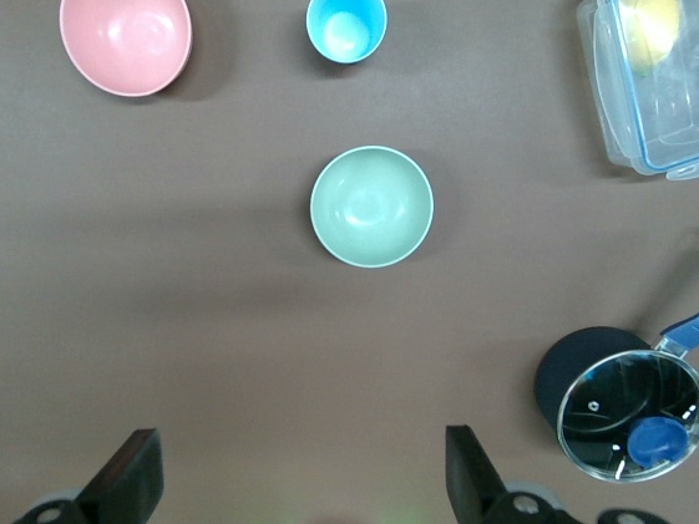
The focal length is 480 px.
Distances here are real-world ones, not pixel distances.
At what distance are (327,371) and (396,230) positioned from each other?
0.21 m

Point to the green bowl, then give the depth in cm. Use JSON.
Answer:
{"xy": [371, 204], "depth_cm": 57.3}

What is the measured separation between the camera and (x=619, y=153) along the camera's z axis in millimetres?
526

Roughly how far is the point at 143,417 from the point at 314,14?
550mm

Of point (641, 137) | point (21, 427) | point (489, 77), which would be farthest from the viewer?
point (21, 427)

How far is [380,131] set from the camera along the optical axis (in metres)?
0.56

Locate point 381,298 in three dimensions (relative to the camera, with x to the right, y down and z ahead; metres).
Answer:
(0.041, 0.046, 0.612)

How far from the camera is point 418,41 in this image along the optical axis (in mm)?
536

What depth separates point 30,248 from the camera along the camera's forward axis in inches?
23.37

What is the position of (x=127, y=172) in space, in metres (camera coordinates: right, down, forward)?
(-0.267, -0.108, 0.571)

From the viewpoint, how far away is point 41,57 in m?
0.54

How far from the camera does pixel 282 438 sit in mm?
658

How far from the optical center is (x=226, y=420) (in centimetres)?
65.1

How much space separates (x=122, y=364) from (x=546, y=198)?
0.58 meters

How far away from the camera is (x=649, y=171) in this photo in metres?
0.50

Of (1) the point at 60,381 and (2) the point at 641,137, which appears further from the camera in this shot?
(1) the point at 60,381

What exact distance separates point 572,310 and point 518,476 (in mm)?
249
